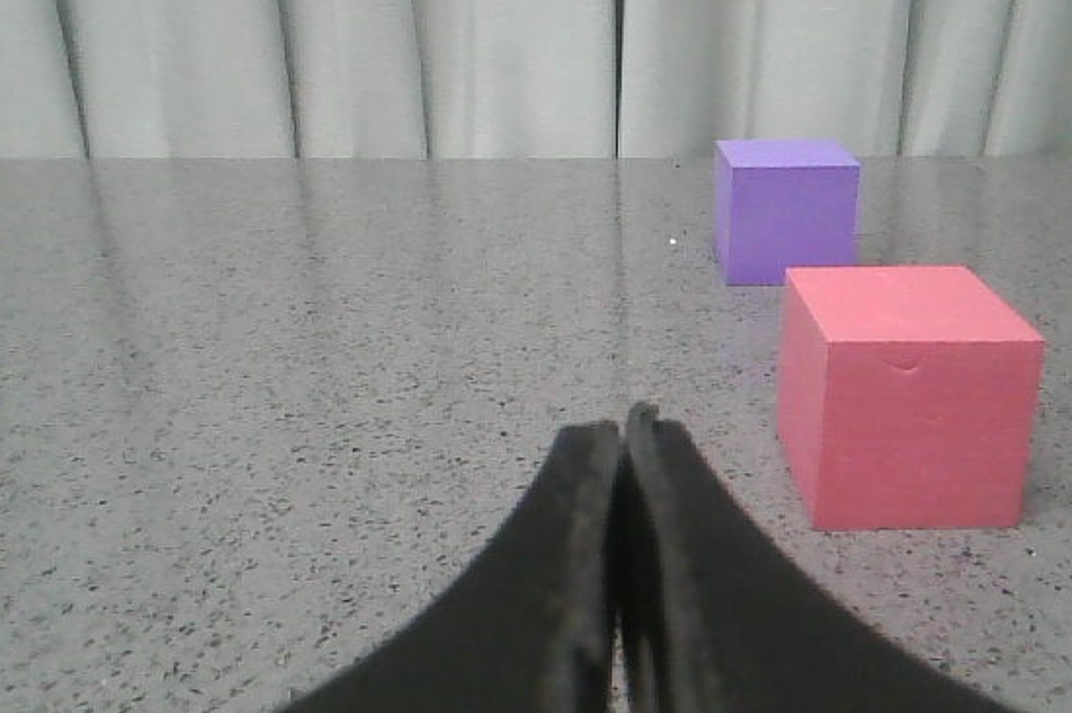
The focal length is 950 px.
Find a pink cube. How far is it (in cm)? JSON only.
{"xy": [911, 367], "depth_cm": 26.3}
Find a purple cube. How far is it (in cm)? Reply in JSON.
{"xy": [784, 211], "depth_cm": 45.6}
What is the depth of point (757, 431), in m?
0.333
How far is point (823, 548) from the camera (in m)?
0.272
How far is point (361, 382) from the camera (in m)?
0.371
